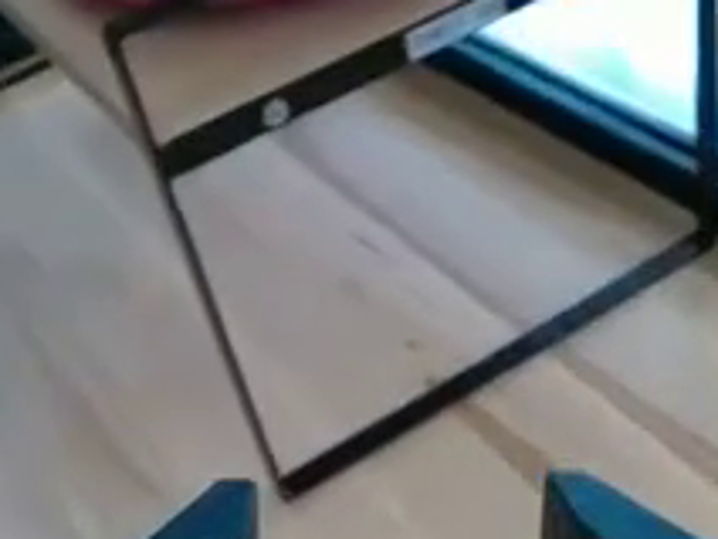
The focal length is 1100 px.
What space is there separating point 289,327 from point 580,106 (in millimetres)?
172

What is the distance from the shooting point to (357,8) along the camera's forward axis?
329mm

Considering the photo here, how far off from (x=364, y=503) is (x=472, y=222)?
15.6 cm

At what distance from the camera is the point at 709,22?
404mm

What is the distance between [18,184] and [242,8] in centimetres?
28.5

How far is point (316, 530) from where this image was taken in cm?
37.1

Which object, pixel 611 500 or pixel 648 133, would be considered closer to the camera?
pixel 611 500

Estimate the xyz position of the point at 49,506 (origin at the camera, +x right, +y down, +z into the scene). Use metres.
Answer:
(-0.116, 0.088, 0.399)

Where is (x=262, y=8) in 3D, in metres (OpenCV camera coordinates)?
(-0.030, -0.078, 0.336)

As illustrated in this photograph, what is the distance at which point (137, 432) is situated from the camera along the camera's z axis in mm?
422

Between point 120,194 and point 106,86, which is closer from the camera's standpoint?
point 106,86

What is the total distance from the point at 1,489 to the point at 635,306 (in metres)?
0.25

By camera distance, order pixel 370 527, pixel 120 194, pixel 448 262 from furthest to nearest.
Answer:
pixel 120 194 > pixel 448 262 > pixel 370 527

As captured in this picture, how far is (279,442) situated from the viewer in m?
0.40

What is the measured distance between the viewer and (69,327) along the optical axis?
478mm

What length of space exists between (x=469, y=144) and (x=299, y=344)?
147 mm

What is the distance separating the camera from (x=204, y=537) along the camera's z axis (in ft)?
0.29

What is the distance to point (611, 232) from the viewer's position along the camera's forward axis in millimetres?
466

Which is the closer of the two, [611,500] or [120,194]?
[611,500]

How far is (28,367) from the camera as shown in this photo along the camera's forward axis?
462 mm

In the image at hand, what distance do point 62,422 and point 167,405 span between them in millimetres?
43

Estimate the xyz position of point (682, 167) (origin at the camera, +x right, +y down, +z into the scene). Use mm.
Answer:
(131, -41, 461)

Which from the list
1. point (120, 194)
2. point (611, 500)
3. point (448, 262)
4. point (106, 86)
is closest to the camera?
point (611, 500)
